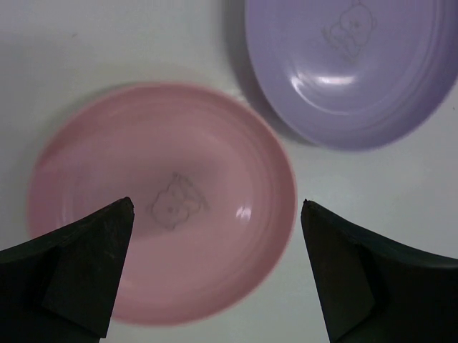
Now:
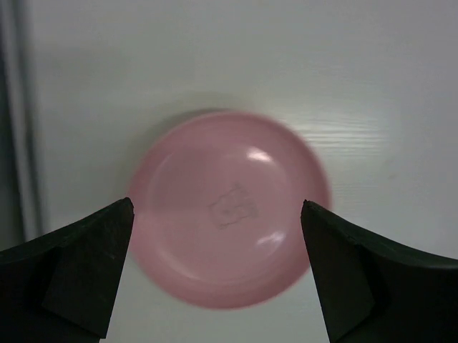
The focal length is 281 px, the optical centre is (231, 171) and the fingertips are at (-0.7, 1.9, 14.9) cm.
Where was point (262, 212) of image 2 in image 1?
[216, 201]
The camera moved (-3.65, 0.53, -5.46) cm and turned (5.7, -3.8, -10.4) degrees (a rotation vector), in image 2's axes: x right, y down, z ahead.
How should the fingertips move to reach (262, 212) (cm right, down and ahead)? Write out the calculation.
Match in image 1: (216, 201)
Lens distortion: small
With the camera's turn undone = (216, 201) rotated by (-5.7, 3.8, 10.4) degrees = (227, 228)
Disparity in x = 227 − 262 = -35 px
Pixels from centre = 227 − 231 = -4 px
Depth = (focal length × move right − pixels from centre × move ahead) ÷ disparity = (281 × (-3.65) − (-4) × (-5.46)) ÷ (-35) = (-1025.65 − 21.84) ÷ (-35) = -1047.49 ÷ (-35) = 29.9 cm
Right of the camera = (x − centre x) × depth ÷ focal length = (262 − 231) × 29.9 ÷ 281 = 3.3 cm
Down from the camera = (y − centre y) × depth ÷ focal length = (212 − 171) × 29.9 ÷ 281 = 4.4 cm
From the fingertips = (right, down, depth) − fingertips = (3.3, 4.4, 29.9) − (-0.7, 1.9, 14.9) = (4.0, 2.5, 15.0) cm
Between the fingers? no
